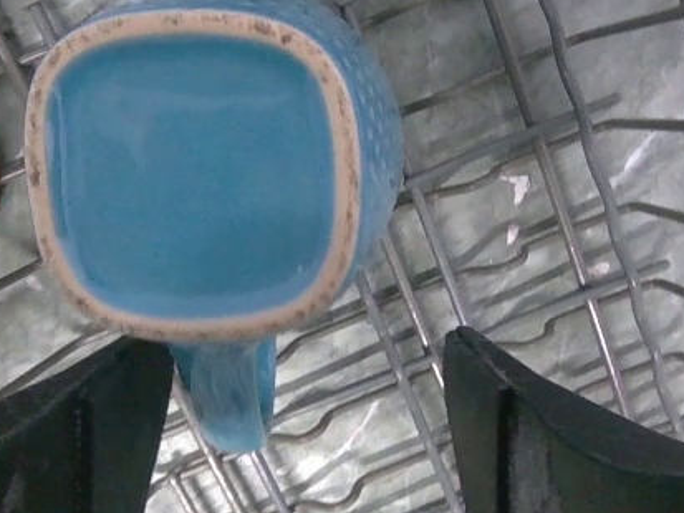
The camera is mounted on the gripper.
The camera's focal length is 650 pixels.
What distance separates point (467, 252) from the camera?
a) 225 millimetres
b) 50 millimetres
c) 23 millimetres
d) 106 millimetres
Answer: a) 225 millimetres
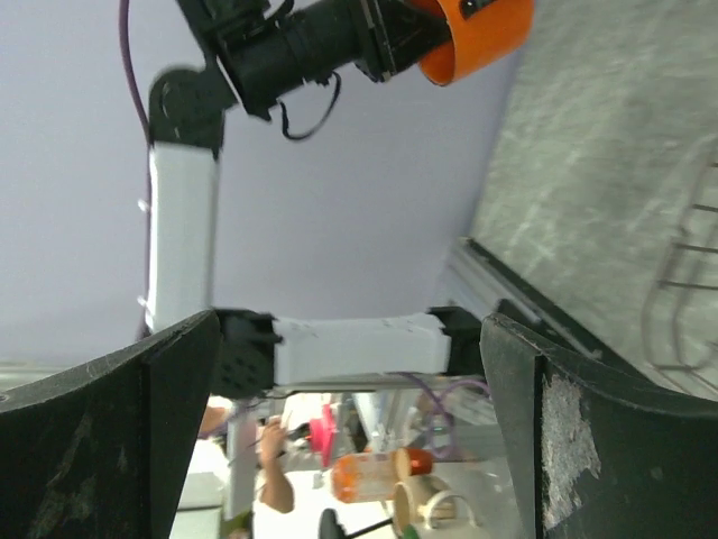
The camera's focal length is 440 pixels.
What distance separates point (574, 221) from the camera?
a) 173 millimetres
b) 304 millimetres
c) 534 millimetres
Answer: c) 534 millimetres
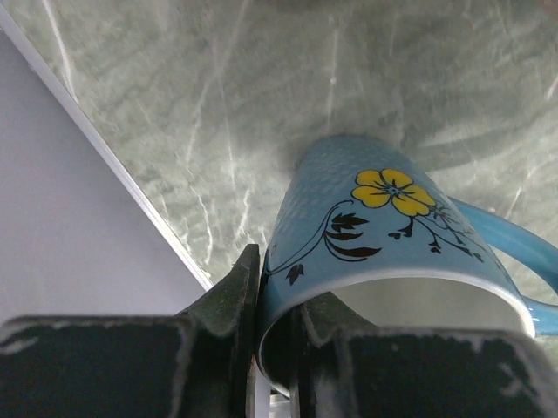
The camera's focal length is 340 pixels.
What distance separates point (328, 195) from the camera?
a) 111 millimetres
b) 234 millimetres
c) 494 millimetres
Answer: a) 111 millimetres
